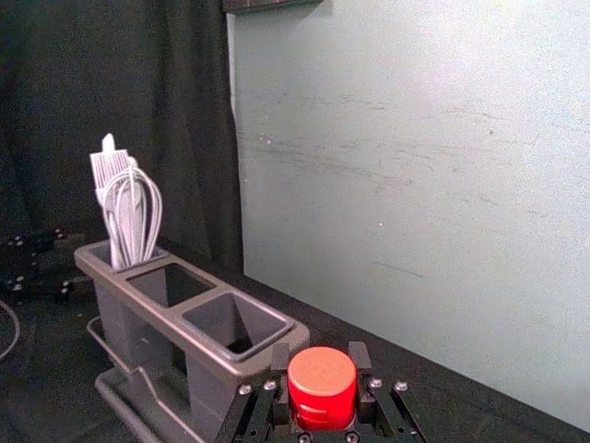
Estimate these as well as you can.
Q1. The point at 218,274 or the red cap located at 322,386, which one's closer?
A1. It's the red cap located at 322,386.

